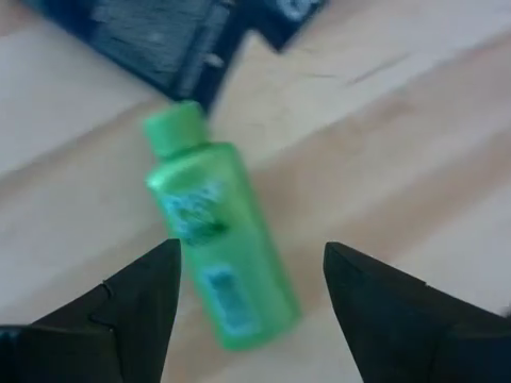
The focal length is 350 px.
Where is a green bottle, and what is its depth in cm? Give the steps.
Pixel: (218, 261)
Edges: (166, 108), (268, 340)
Apparent size = √((268 - 166)² + (340 - 108)²) = 253 px
Actual size ≈ 9.7 cm
Depth = focal length × actual size / apparent size = 350 × 9.7 / 253 = 13.4 cm
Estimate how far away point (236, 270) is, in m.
0.128
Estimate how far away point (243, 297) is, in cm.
13.1
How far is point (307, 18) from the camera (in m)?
0.138
